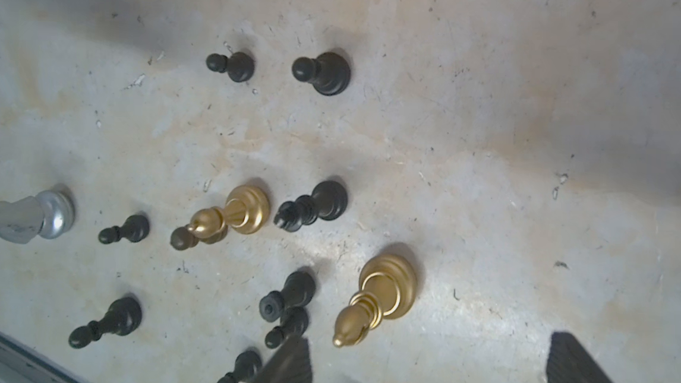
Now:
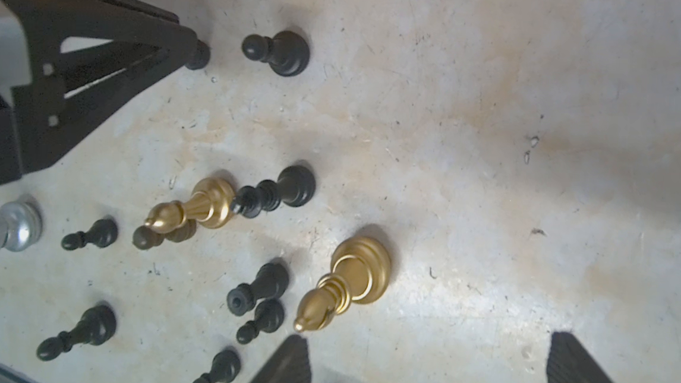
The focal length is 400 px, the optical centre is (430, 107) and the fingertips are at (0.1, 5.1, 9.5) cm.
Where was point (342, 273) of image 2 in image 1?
[373, 289]
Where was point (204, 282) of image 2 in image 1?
[231, 284]
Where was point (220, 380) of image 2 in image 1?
[242, 379]
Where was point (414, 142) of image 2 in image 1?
[447, 169]
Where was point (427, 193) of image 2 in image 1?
[456, 218]
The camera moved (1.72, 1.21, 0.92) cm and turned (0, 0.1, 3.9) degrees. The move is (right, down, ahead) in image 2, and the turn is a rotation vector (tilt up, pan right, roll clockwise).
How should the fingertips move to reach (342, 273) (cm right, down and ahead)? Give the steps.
Match in image 1: (373, 289)
Lens distortion: small
Without the rotation = (373, 289) rotated by (0, -0.1, -3.9) degrees = (385, 293)
Parallax in x = 385 - 342 = 43 px
Pixels from centre = 385 - 430 = -45 px
Depth = (focal length · move right - pixels from centre · move ahead) / parallax = (400 · 1.72 - (-45) · 0.92) / 43 = (688 - (-41.4)) / 43 = 729.4 / 43 = 17.0 cm
Right of the camera ≈ -3.7 cm
Down from the camera ≈ 6.5 cm
From the fingertips = (right, down, depth) - fingertips = (-3.7, 6.5, 17.0) - (0.1, 5.1, 9.5) = (-3.8, 1.4, 7.5) cm
Would closing now pinch that exact spot? no
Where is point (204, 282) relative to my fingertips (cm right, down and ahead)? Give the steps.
Match in image 1: (231, 284)
Lens distortion: small
Without the rotation = (231, 284) rotated by (0, -0.1, -3.9) degrees = (243, 297)
Parallax in x = 243 - 204 = 39 px
Pixels from centre = 243 - 430 = -187 px
Depth = (focal length · move right - pixels from centre · move ahead) / parallax = (400 · 1.72 - (-187) · 0.92) / 39 = (688 - (-172.04)) / 39 = 860.04 / 39 = 22.1 cm
Right of the camera ≈ -12.5 cm
Down from the camera ≈ 9.0 cm
From the fingertips = (right, down, depth) - fingertips = (-12.5, 9.0, 22.1) - (0.1, 5.1, 9.5) = (-12.6, 3.9, 12.6) cm
Would closing now pinch that exact spot? no
